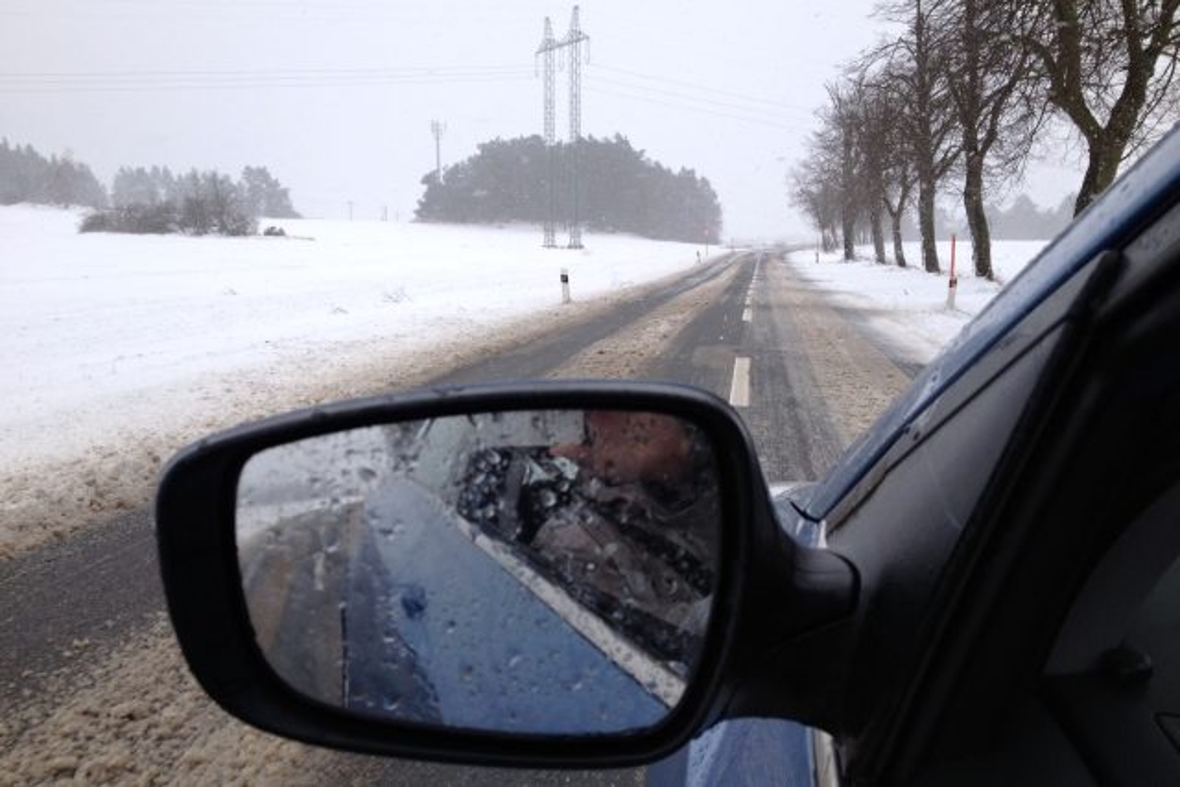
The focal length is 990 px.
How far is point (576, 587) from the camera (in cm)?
35.4
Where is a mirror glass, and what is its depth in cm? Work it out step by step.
Position in the image: (487, 566)
Edges: (240, 566), (716, 566)
Size in pixels = 716 - 240 = 476 px
Actual size ~ 17.0 cm
Depth = focal length * actual size / size in pixels = 990 * 17.0 / 476 = 35.4 cm
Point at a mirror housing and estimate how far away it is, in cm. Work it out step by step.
Position in the image: (727, 658)
Edges: (163, 564), (849, 609)
Size in pixels = sqrt((849 - 163)**2 + (609 - 564)**2) = 687 px
Actual size ~ 24.2 cm
Depth = focal length * actual size / size in pixels = 990 * 24.2 / 687 = 34.9 cm
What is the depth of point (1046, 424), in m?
0.337
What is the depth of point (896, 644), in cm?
34.7
